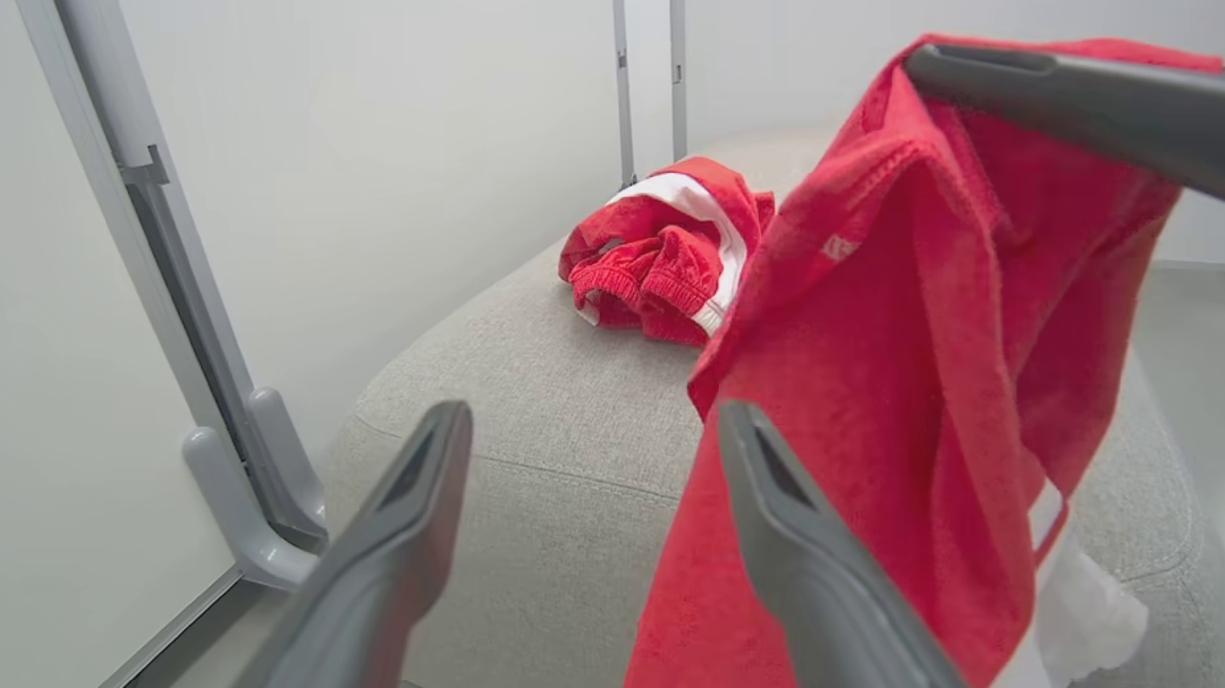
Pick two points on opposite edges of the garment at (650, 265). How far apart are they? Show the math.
True size ≈ 12.5 cm
Edges: (622, 326), (702, 158)
Apparent size = √((702 − 622)² + (326 − 158)²) = 186 px
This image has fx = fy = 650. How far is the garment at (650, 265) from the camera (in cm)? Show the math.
Depth = focal length × true size ÷ apparent size = 650 × 12.5 ÷ 186 = 43.7 cm
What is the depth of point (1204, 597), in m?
0.279
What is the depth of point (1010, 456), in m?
0.135
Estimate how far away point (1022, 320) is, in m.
0.152
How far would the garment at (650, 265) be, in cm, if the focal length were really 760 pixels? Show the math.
Depth = focal length × true size ÷ apparent size = 760 × 12.5 ÷ 186 = 51.1 cm
